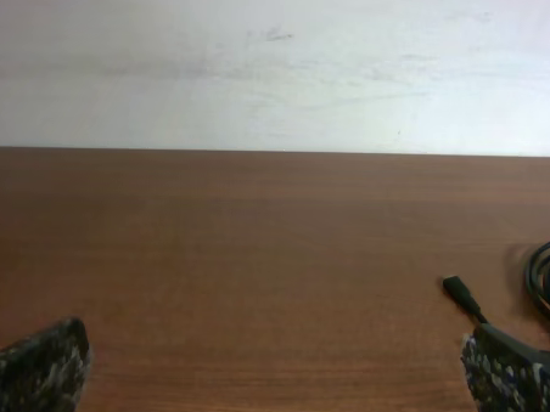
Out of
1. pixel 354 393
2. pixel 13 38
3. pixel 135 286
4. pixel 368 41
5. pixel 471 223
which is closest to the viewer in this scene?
pixel 354 393

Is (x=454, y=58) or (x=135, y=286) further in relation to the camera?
(x=454, y=58)

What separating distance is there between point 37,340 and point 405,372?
0.260m

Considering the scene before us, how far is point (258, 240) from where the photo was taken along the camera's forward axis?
1.377 feet

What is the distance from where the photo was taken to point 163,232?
17.12 inches

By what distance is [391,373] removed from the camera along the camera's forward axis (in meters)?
0.277

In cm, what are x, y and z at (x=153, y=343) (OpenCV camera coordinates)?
(-9.3, 10.6, 30.6)

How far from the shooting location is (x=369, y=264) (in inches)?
15.02

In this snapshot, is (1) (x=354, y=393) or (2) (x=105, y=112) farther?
(2) (x=105, y=112)

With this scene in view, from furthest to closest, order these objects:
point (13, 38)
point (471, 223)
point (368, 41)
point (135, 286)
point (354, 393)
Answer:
point (13, 38), point (368, 41), point (471, 223), point (135, 286), point (354, 393)

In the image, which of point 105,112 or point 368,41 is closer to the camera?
point 368,41

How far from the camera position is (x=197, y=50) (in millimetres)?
565

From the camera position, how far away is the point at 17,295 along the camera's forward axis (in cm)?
35.5

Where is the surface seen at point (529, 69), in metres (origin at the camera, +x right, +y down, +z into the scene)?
(0.357, -0.191, 0.536)

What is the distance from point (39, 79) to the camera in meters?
0.607

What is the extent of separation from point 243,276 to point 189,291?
5.1 cm

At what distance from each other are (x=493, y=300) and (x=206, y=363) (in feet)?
0.802

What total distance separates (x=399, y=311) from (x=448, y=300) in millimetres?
46

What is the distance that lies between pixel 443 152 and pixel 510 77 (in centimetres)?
13.7

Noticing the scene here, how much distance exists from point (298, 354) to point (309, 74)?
16.09 inches

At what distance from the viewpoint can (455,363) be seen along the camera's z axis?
0.924ft

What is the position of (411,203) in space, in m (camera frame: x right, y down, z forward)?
(0.168, -0.003, 0.478)

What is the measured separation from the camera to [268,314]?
1.078 ft
